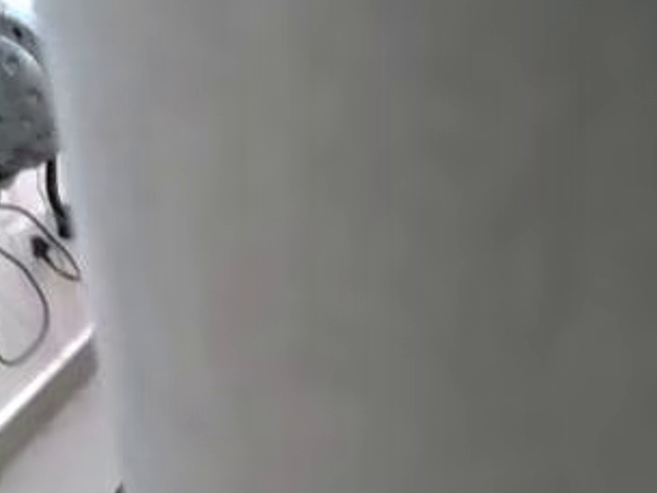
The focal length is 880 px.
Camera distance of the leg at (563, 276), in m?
Around 0.046 m.
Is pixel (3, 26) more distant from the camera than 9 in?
Yes.
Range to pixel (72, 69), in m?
I'd say 0.053 m.
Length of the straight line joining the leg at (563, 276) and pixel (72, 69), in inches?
They're about 1.2 in apart.
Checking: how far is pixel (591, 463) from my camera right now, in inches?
About 1.9 in.
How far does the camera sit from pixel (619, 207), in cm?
The depth is 4.5 cm.
